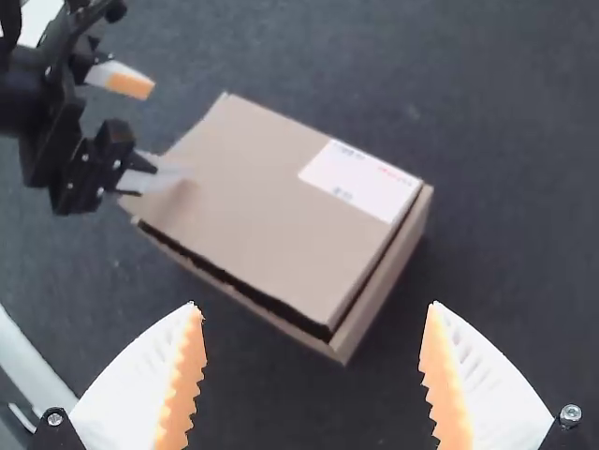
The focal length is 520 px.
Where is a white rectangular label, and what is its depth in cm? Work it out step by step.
Position in the image: (352, 175)
Edges: (315, 157), (410, 204)
Apparent span = √((410 − 315)² + (204 − 157)²) = 106 px
Physical span ≈ 7.2 cm
Depth = focal length × physical span / apparent span = 520 × 7.2 / 106 = 35.3 cm
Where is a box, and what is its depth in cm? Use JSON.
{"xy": [296, 222], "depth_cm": 32.9}
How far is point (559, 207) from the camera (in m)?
0.408
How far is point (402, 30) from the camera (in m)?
0.499
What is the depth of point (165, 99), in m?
0.505
